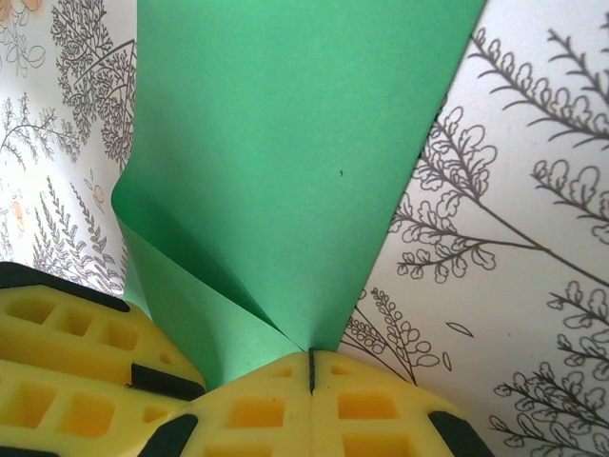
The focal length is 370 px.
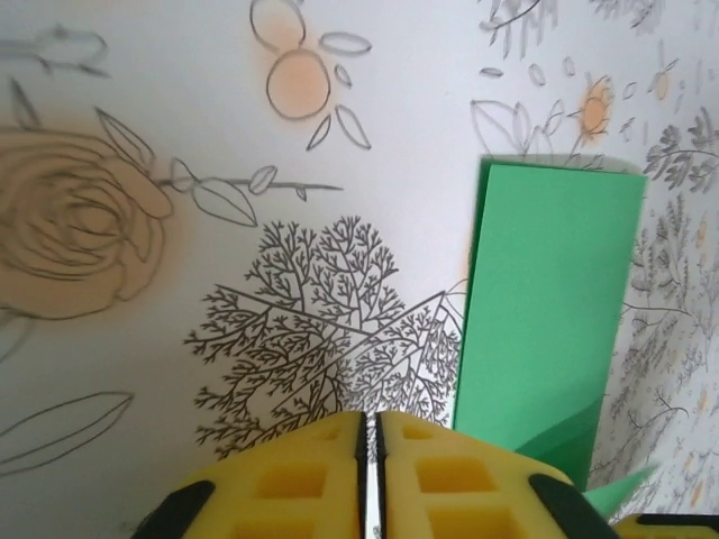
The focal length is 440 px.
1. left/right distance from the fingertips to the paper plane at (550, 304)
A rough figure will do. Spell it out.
Right six centimetres
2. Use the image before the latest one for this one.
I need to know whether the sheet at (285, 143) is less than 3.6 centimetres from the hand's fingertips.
No
